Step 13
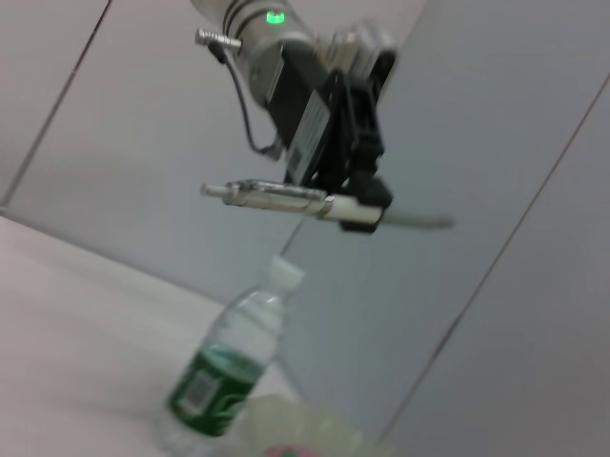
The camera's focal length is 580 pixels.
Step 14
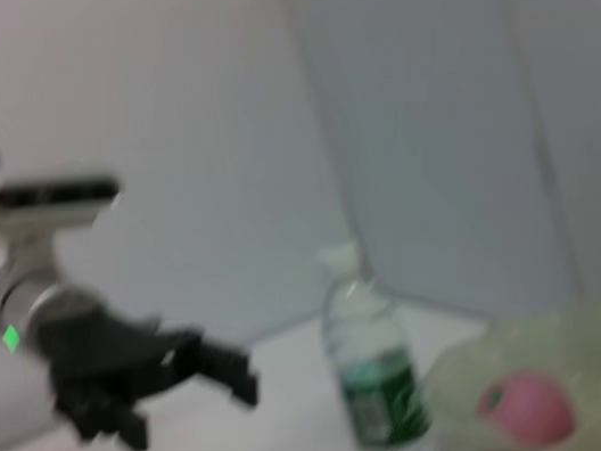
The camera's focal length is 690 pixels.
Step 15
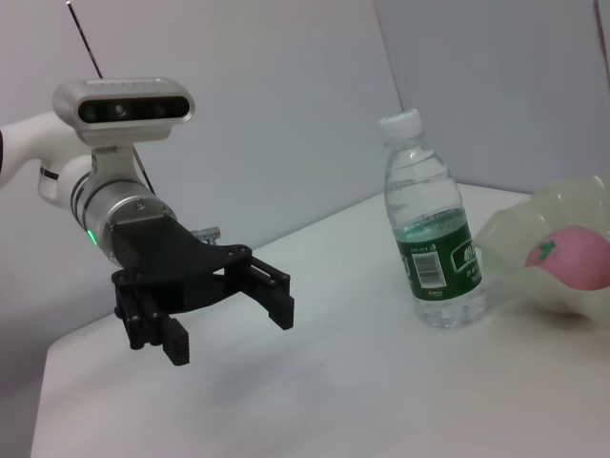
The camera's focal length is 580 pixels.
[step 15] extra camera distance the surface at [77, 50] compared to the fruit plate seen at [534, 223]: 8.2 inches
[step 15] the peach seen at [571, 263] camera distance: 16.3 inches
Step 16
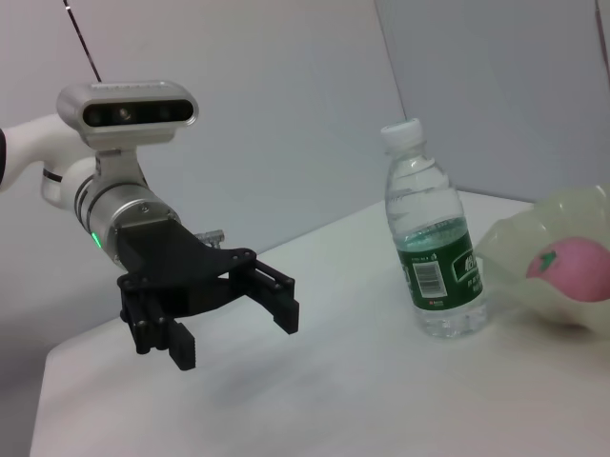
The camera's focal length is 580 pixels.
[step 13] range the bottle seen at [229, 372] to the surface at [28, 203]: 18.8 inches
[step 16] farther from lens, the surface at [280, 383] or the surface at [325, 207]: the surface at [325, 207]
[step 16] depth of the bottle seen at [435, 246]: 17.7 inches
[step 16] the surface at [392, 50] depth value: 34.0 inches
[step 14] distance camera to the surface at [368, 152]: 34.0 inches
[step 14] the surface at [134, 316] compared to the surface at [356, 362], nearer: the surface at [356, 362]
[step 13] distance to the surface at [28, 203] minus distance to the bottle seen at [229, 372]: 12.7 inches
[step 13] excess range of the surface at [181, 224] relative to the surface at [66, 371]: 15.0 inches
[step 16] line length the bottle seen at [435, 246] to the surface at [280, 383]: 7.0 inches
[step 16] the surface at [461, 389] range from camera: 16.1 inches
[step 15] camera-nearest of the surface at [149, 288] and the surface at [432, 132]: the surface at [149, 288]
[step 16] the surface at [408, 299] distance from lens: 22.5 inches
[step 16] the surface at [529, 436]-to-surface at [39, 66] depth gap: 14.7 inches
